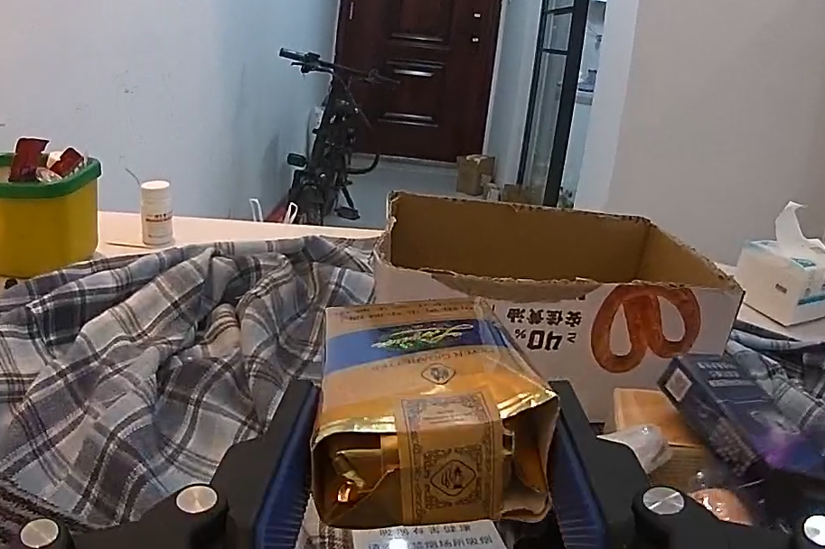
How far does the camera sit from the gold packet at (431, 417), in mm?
~99mm.

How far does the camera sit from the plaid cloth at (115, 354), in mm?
~281mm.

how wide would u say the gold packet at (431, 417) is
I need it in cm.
~4.6cm.

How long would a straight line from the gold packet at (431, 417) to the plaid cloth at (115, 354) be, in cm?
~25.9cm.

